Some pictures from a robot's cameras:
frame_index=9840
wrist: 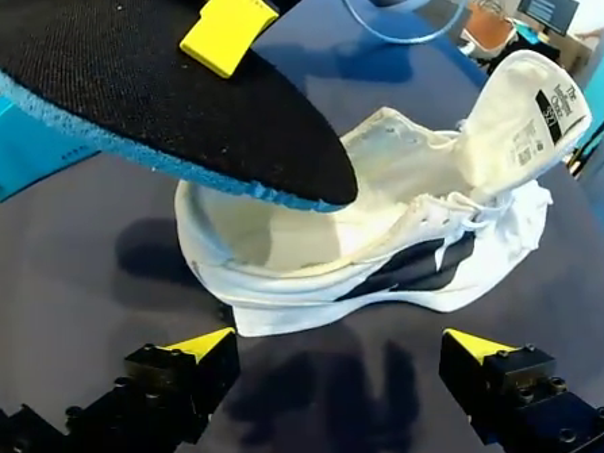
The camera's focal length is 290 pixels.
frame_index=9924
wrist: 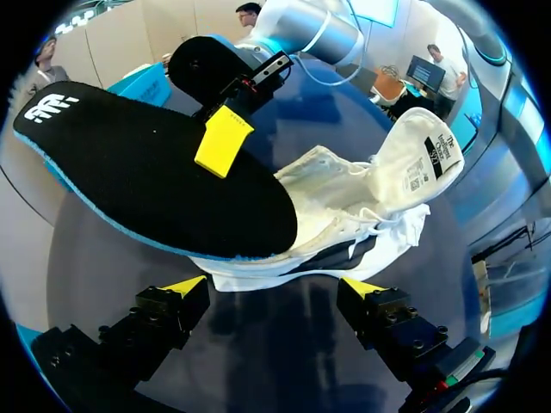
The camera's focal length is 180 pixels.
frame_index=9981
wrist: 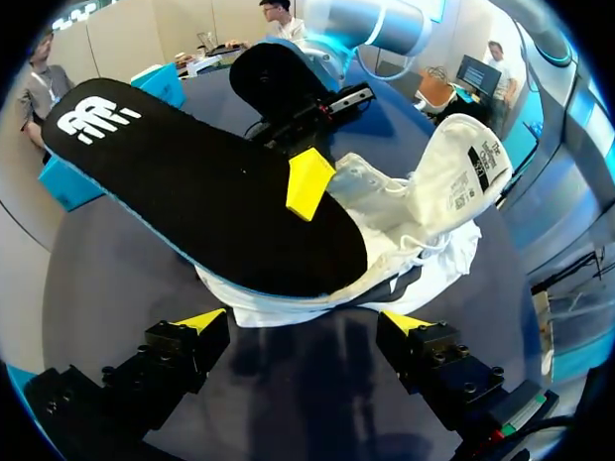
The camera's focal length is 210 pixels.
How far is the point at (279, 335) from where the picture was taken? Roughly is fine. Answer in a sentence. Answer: The estimated depth of the point at (279, 335) from the camera is 18 cm.
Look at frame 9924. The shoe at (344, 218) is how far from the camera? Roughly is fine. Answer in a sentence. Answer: In camera coordinates, the shoe at (344, 218) has a depth of 11 cm.
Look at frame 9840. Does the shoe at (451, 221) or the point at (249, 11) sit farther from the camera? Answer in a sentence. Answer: Out of the shoe at (451, 221) and the point at (249, 11), the one further from the camera is the shoe at (451, 221).
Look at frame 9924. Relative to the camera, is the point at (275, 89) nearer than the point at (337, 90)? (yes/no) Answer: yes
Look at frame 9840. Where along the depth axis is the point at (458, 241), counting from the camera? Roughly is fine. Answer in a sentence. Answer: The point at (458, 241) is at a depth of 15 cm.
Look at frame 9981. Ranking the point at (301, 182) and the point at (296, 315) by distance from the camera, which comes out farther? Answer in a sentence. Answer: Looking at the point at (301, 182) and the point at (296, 315), the one further back is the point at (296, 315).
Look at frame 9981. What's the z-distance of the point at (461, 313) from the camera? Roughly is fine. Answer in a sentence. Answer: From where the picture was taken, the point at (461, 313) is about 19 cm away.
